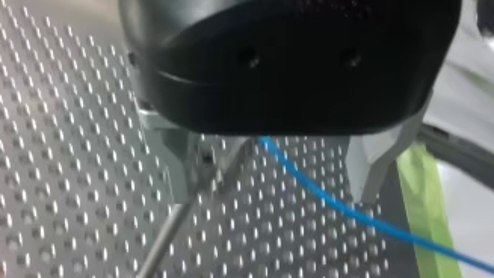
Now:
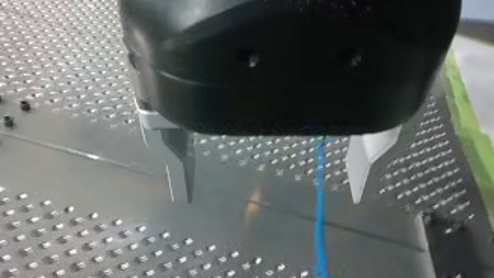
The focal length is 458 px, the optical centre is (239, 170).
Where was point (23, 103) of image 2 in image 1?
out of view
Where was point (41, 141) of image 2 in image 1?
out of view
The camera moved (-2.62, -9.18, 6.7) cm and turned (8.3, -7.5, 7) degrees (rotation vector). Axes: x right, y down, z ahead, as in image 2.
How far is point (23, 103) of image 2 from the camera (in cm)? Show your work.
In image 1: out of view, so can't triangulate
Estimated depth ≈ 46.6 cm
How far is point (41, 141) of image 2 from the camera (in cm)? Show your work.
In image 1: out of view, so can't triangulate
Estimated depth ≈ 43.1 cm
